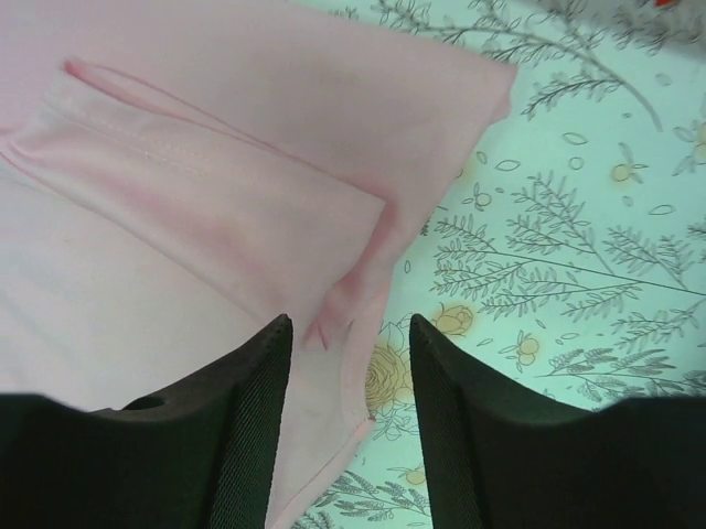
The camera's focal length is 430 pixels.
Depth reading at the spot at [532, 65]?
7.4 inches.
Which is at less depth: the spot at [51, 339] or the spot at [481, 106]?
The spot at [481, 106].
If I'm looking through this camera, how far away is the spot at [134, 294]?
8.8 inches.
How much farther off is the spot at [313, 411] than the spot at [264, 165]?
1.8 inches.
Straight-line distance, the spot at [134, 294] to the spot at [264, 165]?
3.8 inches.
